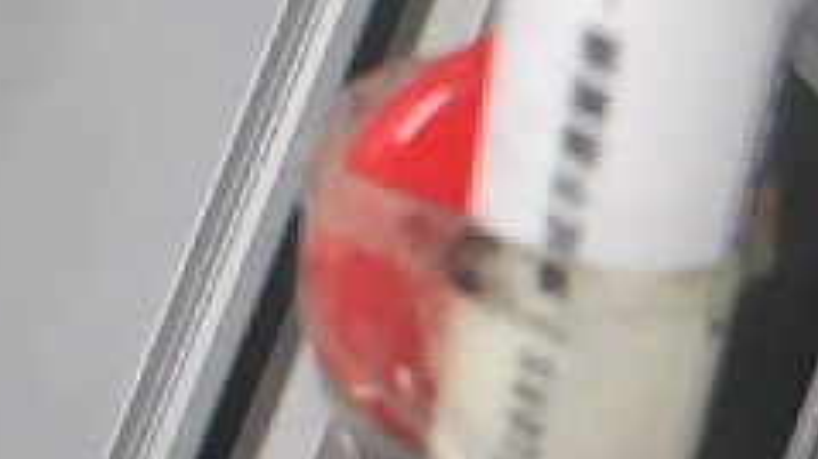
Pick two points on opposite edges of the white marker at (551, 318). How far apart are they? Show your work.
Actual size: about 1.3 cm
Edge pixels: (455, 303), (722, 347)
Size in pixels = sqrt((722 - 455)^2 + (347 - 303)^2) = 271 px
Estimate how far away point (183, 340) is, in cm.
30.5
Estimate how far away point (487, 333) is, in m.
0.080
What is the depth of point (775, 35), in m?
0.076
